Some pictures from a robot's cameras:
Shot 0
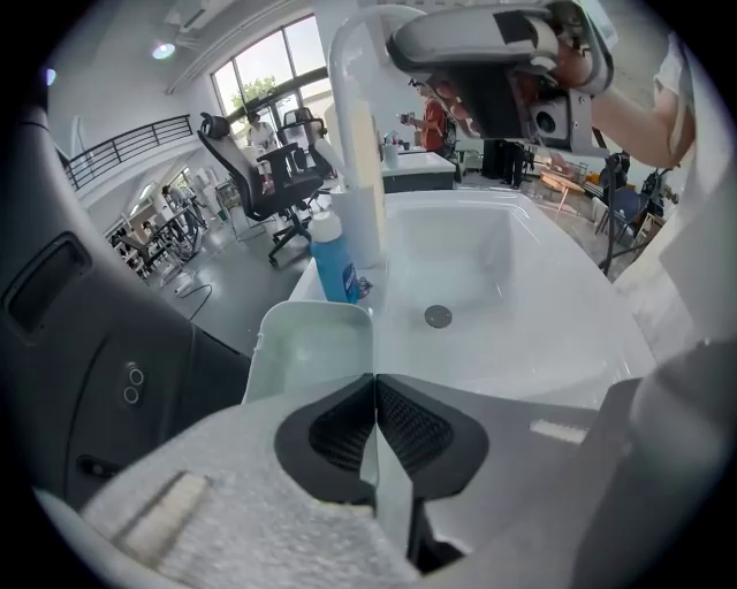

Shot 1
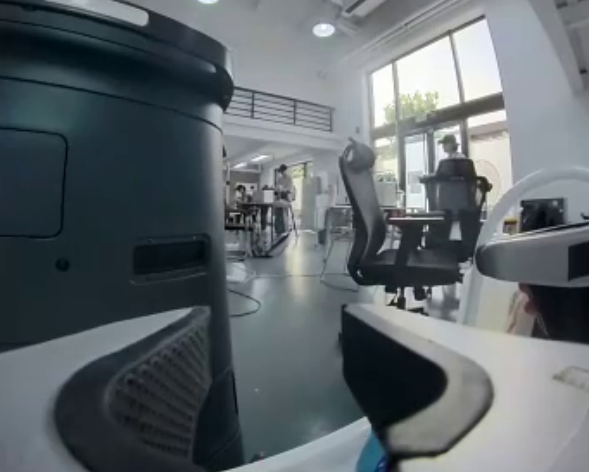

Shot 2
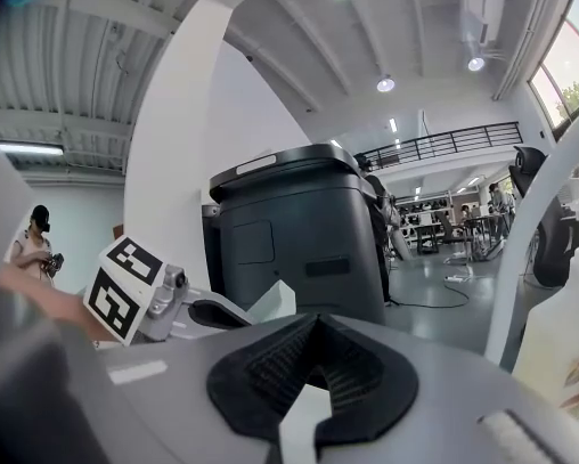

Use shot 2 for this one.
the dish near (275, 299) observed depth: 0.223 meters
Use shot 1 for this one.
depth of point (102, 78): 0.235 meters
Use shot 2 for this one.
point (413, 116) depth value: 3.904 meters
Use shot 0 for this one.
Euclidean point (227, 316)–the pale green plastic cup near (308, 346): 1.288 meters
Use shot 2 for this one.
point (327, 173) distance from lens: 0.449 meters
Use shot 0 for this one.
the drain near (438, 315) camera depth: 0.359 meters
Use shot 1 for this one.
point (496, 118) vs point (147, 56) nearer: point (147, 56)
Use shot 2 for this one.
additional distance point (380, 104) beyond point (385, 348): 4.051 meters
